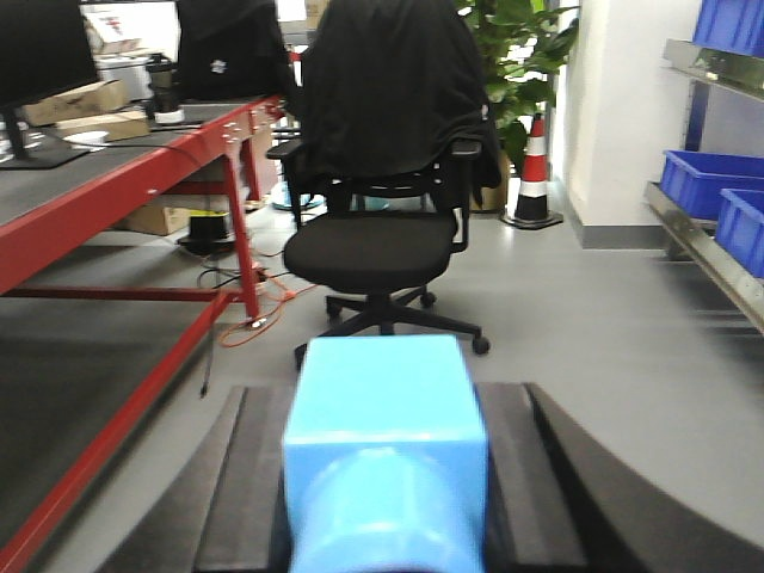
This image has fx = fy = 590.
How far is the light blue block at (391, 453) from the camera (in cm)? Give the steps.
Physical size ≈ 3.0 cm
Opposite edges: (283, 453), (488, 453)
Size in pixels = 488 - 283 = 205 px
Distance = focal length * physical size / size in pixels = 590 * 3.0 / 205 = 8.6 cm
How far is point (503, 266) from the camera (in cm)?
250.5
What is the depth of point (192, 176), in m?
2.025
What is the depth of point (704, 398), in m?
1.670
